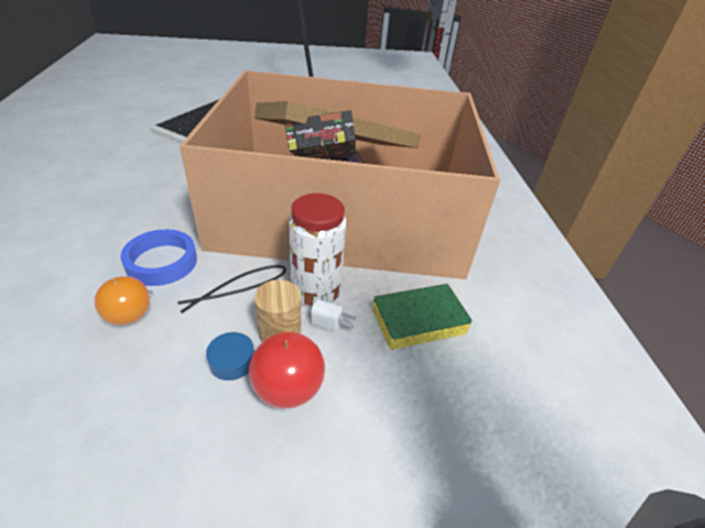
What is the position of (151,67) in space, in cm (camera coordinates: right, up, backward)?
(-57.0, 55.8, -121.5)

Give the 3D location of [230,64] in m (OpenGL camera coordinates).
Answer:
(-0.365, 0.599, -1.284)

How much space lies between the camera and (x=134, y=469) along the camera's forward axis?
40.6 centimetres

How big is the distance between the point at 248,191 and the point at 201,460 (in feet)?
1.066

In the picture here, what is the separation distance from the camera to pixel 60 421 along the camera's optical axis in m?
0.435

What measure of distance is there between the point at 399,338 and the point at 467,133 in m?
0.390

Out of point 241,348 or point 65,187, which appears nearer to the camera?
point 241,348

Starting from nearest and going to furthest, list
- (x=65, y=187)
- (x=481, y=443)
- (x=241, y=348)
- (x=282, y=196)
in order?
(x=481, y=443), (x=241, y=348), (x=282, y=196), (x=65, y=187)

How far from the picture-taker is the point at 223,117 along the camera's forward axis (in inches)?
25.98

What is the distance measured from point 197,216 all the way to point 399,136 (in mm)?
325

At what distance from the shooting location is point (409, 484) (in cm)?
41.4

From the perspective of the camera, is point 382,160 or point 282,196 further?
point 382,160

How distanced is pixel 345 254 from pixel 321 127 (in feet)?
0.593

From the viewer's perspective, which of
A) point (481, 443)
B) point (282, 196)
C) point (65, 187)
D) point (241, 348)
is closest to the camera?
point (481, 443)

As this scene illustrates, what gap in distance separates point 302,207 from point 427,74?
1.042 metres

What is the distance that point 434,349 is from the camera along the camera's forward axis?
1.766 ft

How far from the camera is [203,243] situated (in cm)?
63.5

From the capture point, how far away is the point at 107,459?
1.349 feet

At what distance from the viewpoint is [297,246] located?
1.677ft

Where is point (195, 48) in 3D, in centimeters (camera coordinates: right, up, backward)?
(-50.2, 68.9, -137.0)

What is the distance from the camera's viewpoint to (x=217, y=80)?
3.854 ft

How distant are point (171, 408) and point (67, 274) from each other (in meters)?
0.278
